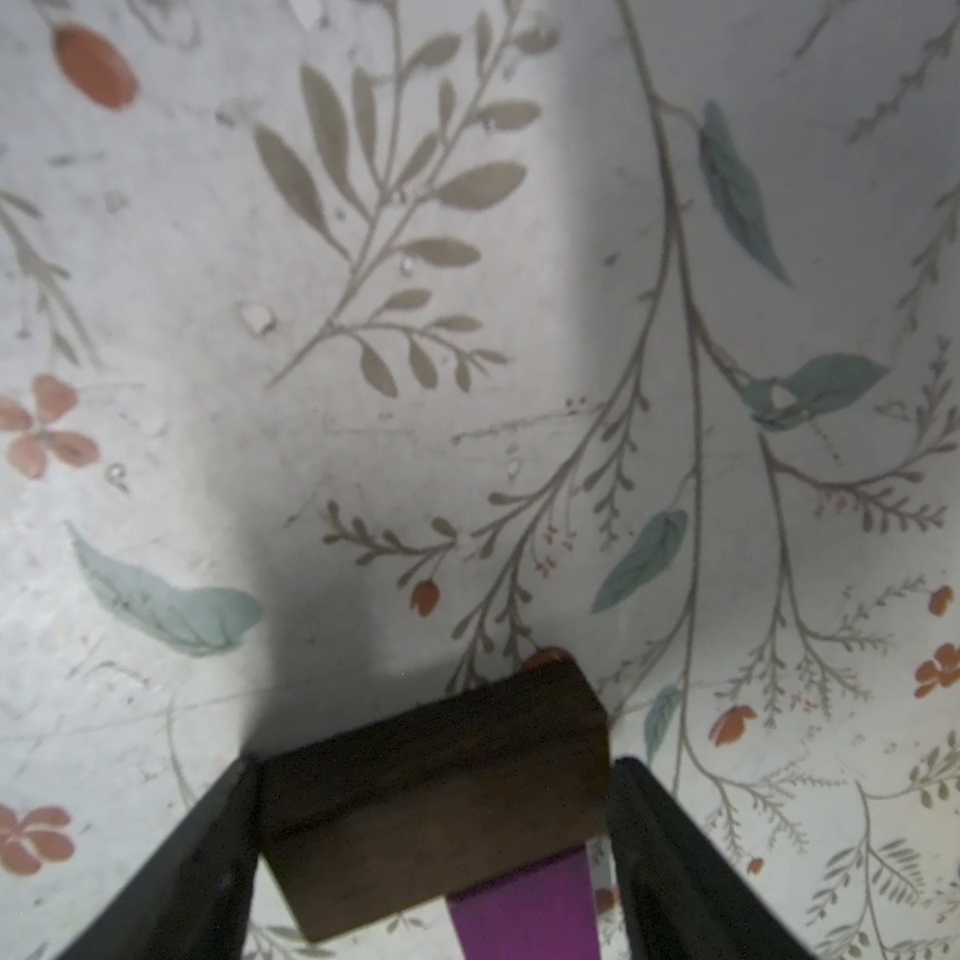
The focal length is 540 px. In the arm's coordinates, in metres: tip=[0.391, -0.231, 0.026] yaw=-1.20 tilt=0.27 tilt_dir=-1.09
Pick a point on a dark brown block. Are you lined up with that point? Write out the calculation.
Dark brown block: at (426, 794)
Going straight down, the gripper lands at: (439, 785)
Error right in the picture ≈ -0.004 m
Error up in the picture ≈ 0.007 m
Picture right, in the arm's axes = (cos(yaw), sin(yaw)) = (cos(-1.20), sin(-1.20)) = (0.362, -0.932)
Picture up, in the arm's axes = (-sin(yaw), cos(yaw)) = (0.932, 0.362)
Move = error right × picture right + error up × picture up = -0.004 × (0.362, -0.932) + 0.007 × (0.932, 0.362) = (0.005, 0.006) m
New position = tip + move = (0.391, -0.231) + (0.005, 0.006) = (0.396, -0.225) m
Distance to move = √(0.005² + 0.006²) = 0.008 m
Lined up (within 0.02 m)? 0.008 < 0.02, so yes
